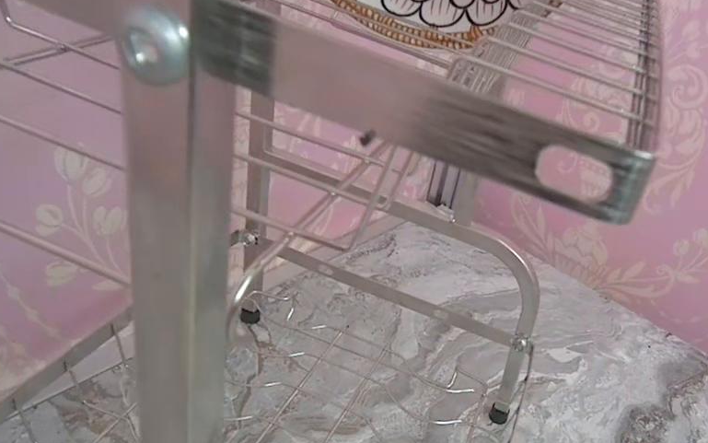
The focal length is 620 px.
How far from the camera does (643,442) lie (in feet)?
1.605

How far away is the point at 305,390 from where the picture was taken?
503 millimetres

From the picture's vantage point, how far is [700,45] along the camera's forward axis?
607 millimetres

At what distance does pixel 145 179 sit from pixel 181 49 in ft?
0.075

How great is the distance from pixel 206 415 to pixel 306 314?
0.446 m

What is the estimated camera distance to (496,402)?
1.592ft

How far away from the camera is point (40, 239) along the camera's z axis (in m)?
0.450

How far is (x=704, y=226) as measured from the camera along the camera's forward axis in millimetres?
641

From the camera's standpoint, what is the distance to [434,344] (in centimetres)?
56.9

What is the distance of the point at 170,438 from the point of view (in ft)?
0.456

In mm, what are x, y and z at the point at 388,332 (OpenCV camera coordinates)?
(35, 96, 575)

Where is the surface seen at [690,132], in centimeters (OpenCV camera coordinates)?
(36.8, -9.4, 63.1)

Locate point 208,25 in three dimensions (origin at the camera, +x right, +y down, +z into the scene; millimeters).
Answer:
(-19, -25, 99)

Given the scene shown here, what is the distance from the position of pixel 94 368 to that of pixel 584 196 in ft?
1.548

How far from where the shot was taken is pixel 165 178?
10.9cm
